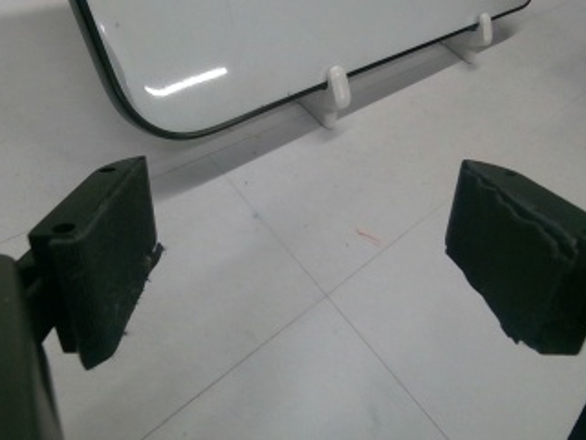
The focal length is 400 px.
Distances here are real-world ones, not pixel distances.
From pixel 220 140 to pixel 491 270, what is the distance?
0.157 meters

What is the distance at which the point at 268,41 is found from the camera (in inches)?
7.37

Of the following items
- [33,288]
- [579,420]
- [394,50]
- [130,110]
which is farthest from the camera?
[394,50]

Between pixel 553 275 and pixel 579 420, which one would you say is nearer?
pixel 553 275

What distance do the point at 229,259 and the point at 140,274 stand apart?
0.269ft

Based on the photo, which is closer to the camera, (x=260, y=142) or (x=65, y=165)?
(x=65, y=165)

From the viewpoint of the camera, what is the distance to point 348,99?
0.729 feet

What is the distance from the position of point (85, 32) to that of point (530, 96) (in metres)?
0.331

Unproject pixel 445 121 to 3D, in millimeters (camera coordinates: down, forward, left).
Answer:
(-67, 277, -105)

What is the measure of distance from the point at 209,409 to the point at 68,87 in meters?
0.176

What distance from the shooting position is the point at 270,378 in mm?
150

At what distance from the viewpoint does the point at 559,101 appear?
33.9 cm

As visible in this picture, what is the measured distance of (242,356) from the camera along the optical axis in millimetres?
151

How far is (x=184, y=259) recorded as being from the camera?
0.167 metres

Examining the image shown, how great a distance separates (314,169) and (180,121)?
80mm

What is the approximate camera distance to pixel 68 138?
0.185 metres

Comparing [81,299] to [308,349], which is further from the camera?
[308,349]

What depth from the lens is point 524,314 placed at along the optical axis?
8.1cm

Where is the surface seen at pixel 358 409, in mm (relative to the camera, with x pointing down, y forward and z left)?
(73, 153, -25)

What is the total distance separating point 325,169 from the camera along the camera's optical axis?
22.0cm

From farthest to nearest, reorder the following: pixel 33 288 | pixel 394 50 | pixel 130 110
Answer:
pixel 394 50 → pixel 130 110 → pixel 33 288

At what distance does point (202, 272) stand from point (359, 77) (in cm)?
18.6

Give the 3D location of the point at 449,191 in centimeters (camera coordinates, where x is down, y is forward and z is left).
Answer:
(-1.7, 23.8, -9.2)
